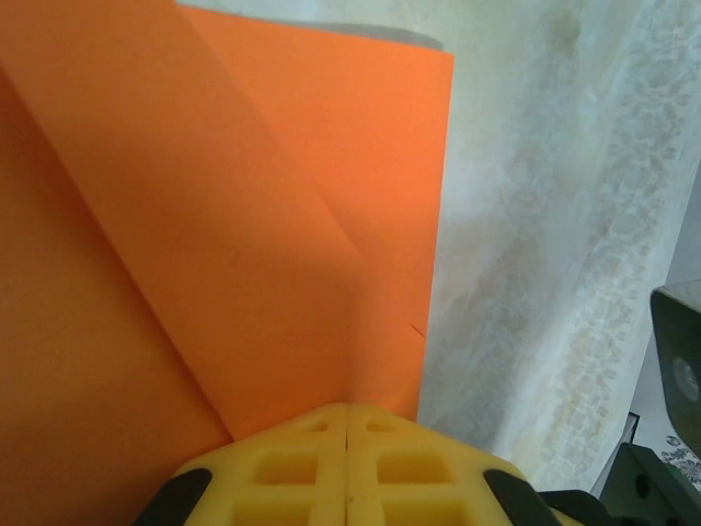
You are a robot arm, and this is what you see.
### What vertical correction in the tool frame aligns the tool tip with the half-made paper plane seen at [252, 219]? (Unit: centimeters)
4.9 centimetres up

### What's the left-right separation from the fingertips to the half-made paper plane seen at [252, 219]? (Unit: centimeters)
1.5 centimetres to the left

